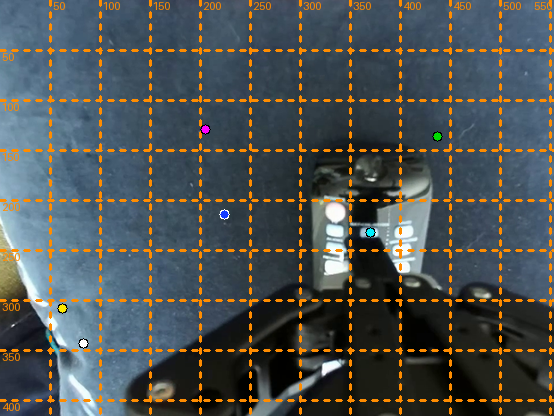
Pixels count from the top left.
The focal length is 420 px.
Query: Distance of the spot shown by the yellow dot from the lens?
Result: 0.245 metres
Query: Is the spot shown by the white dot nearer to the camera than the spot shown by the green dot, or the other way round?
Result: The spot shown by the green dot
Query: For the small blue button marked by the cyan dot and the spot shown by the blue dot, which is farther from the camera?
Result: The spot shown by the blue dot
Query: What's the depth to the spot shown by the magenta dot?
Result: 0.190 metres
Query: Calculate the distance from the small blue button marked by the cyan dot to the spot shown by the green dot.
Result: 0.067 metres
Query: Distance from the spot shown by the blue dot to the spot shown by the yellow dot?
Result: 0.120 metres
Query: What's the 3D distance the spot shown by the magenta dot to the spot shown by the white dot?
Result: 0.147 metres
